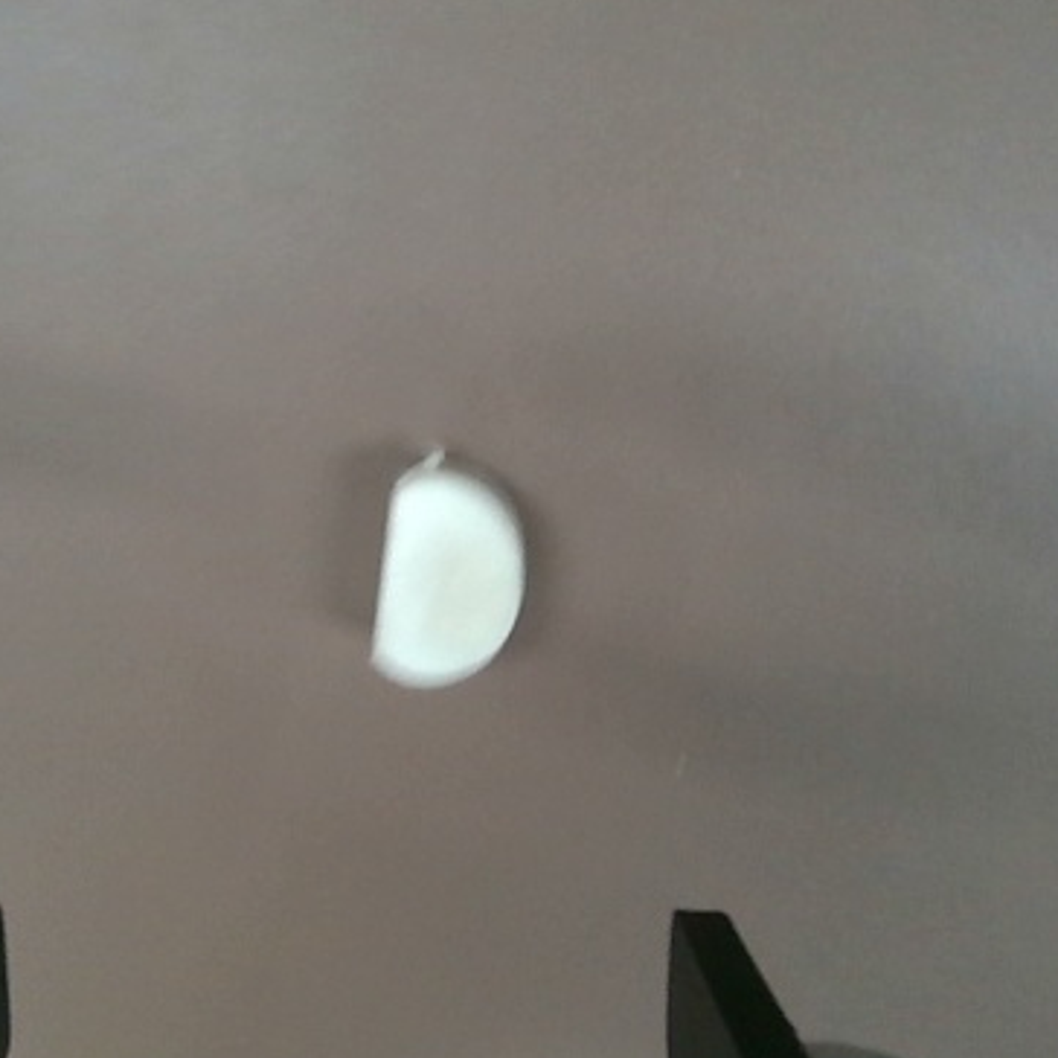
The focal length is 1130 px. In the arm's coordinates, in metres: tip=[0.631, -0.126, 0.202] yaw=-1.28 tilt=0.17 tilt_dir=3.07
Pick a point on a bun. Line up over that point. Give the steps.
Bun: pixel (440, 571)
Where the gripper would land: (406, 620)
Gap right in the picture ≈ 0.010 m
Gap up in the picture ≈ 0.015 m
Picture right, in the arm's axes = (cos(yaw), sin(yaw)) = (cos(-1.28), sin(-1.28)) = (0.287, -0.958)
Picture up, in the arm's axes = (-sin(yaw), cos(yaw)) = (0.958, 0.287)
Move = gap right × picture right + gap up × picture up = 0.010 × (0.287, -0.958) + 0.015 × (0.958, 0.287) = (0.017, -0.005) m
New position = tip + move = (0.631, -0.126) + (0.017, -0.005) = (0.648, -0.131) m
Distance to move = √(0.017² + (-0.005)²) = 0.018 m
Lined up before the move (within 0.02 m)? 0.018 < 0.02, so yes
